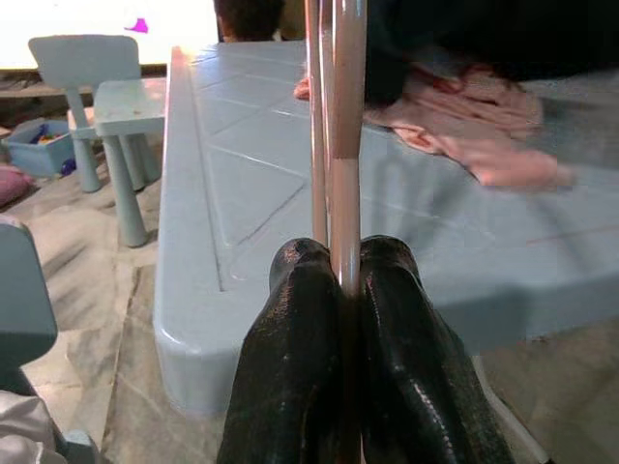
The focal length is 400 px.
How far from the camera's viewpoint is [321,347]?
6.0 cm

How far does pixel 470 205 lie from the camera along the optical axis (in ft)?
0.752

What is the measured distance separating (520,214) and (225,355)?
0.180 m

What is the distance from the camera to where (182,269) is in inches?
6.91

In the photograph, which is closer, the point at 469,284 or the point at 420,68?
the point at 469,284

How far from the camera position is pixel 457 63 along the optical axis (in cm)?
32.6

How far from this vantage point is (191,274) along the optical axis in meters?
0.172

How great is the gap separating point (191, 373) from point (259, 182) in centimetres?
13.6

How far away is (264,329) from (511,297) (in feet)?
0.474

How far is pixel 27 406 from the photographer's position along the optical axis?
0.958ft

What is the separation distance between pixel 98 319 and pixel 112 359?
0.163 meters

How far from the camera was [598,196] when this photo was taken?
24.4cm

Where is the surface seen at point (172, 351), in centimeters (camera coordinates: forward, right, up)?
(14.4, -5.1, -4.5)

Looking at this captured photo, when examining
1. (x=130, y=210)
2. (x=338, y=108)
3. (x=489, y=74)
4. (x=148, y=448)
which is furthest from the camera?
(x=130, y=210)

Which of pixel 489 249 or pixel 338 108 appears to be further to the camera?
pixel 489 249

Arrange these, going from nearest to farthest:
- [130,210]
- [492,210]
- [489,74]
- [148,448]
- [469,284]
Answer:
[469,284] → [492,210] → [489,74] → [148,448] → [130,210]

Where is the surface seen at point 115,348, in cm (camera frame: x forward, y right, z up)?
(104.5, -52.7, -31.7)

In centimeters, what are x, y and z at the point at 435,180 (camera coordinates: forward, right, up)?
(25.5, 8.0, 3.2)

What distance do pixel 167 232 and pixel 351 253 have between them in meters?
0.149

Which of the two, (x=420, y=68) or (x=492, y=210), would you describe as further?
(x=420, y=68)

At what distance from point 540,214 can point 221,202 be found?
0.183 metres

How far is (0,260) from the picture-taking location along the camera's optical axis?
1.329 feet

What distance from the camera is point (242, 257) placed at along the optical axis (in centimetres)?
18.3
